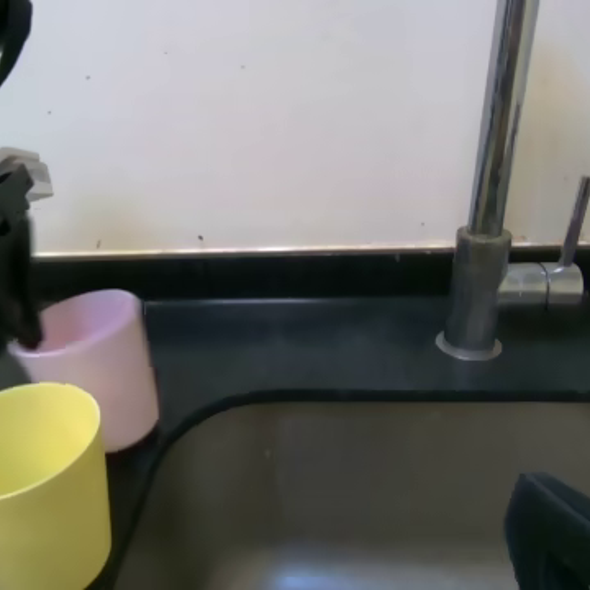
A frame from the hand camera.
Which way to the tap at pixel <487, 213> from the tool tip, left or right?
right

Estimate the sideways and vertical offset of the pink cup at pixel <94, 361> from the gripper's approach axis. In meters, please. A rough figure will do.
0.09 m to the left; 0.10 m down

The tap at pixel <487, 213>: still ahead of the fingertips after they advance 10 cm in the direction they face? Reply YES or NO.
YES

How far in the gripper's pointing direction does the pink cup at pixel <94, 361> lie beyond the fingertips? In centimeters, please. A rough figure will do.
18 cm

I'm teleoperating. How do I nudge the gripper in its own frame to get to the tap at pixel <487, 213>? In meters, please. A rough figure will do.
0.17 m to the right; 0.06 m down; 0.31 m forward

